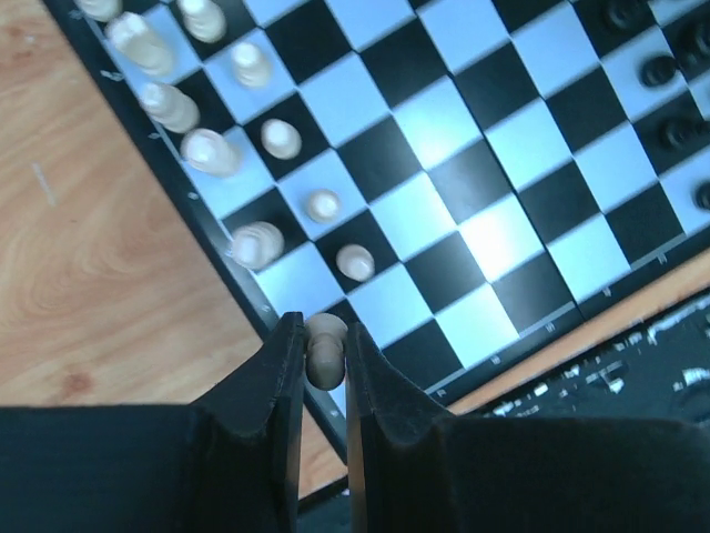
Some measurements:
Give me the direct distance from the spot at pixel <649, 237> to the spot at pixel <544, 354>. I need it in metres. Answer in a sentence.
They're about 0.08 metres apart.

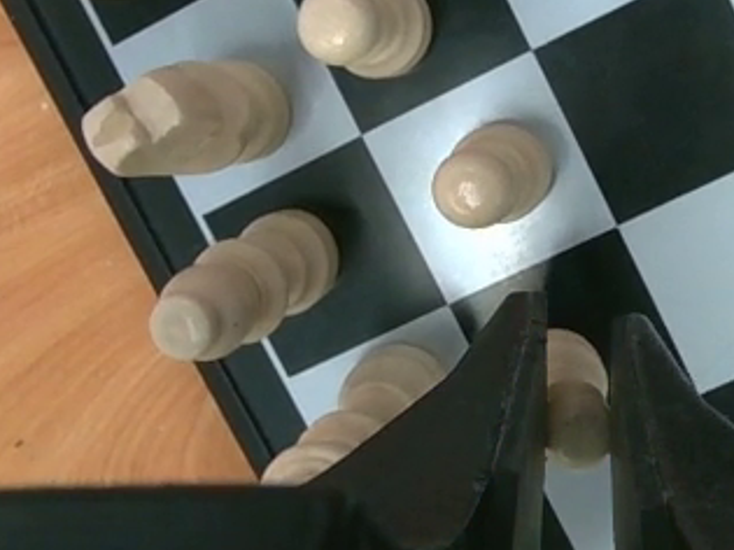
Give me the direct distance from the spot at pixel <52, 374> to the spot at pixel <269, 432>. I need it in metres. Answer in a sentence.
They're about 0.05 metres apart.

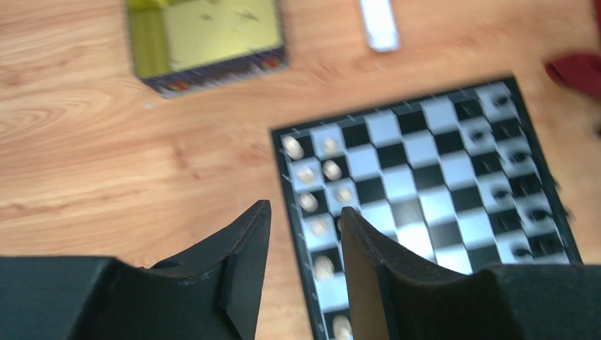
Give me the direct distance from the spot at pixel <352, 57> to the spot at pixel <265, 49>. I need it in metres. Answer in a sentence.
They're about 0.11 metres apart.

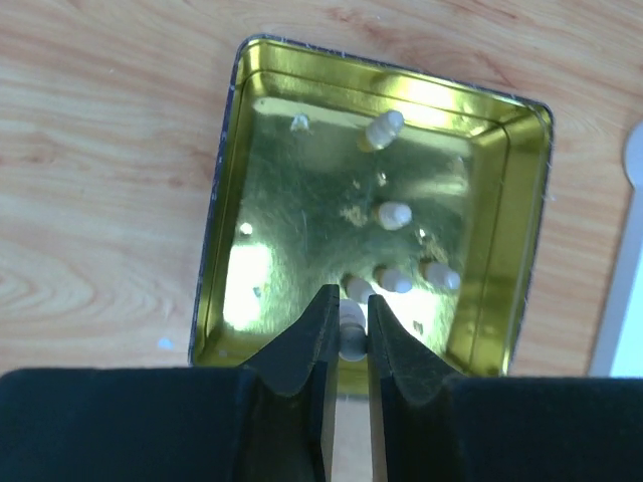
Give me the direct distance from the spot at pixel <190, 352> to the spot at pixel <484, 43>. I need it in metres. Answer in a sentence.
They're about 0.25 metres apart.

